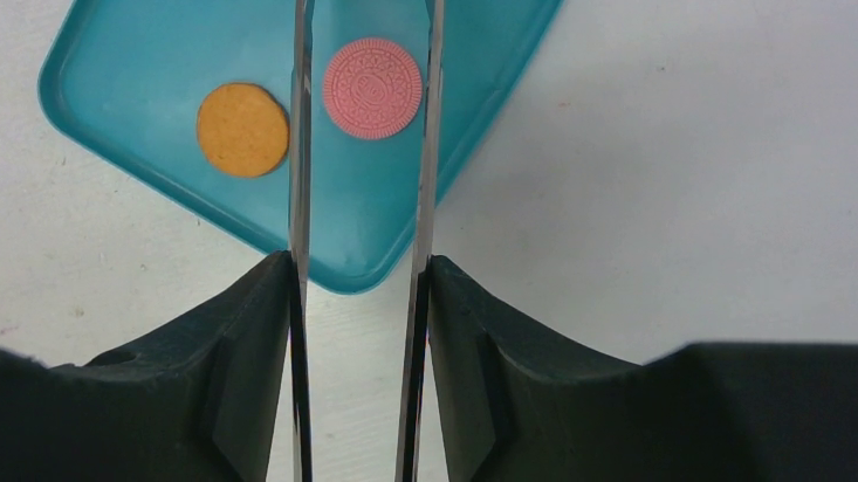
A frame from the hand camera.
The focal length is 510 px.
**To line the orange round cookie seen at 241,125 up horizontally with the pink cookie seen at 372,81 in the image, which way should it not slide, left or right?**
Left

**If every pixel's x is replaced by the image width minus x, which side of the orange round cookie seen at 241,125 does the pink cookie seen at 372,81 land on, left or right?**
Left

